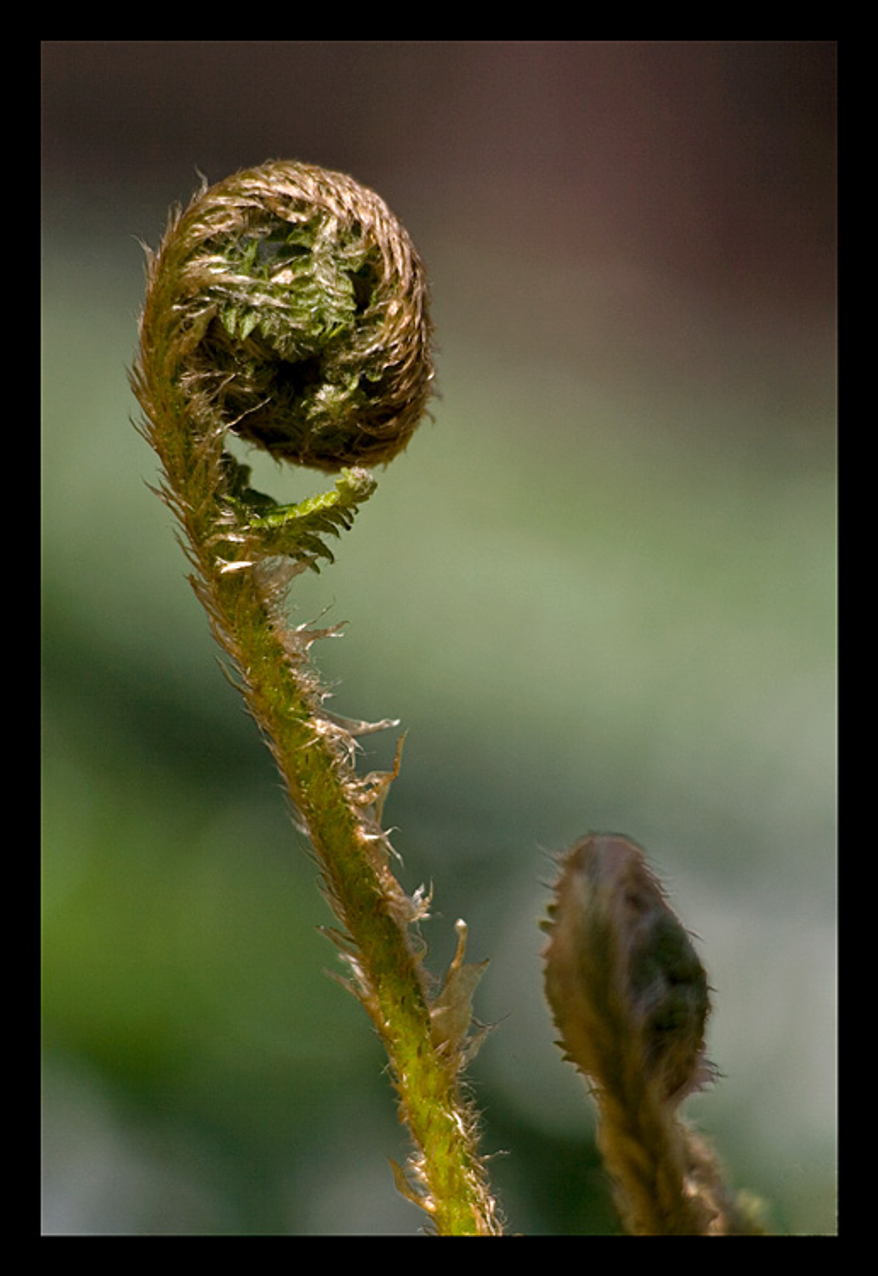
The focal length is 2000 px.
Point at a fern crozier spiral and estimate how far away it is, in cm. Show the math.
Location: (298, 317)
Opposite edges: (223, 181), (376, 463)
Apparent size = √((376 − 223)² + (463 − 181)²) = 321 px
Physical size ≈ 3.0 cm
Distance = focal length × physical size / apparent size = 2000 × 3.0 / 321 = 18.7 cm
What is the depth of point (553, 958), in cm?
17.7
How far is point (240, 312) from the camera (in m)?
0.185
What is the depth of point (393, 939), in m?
0.180
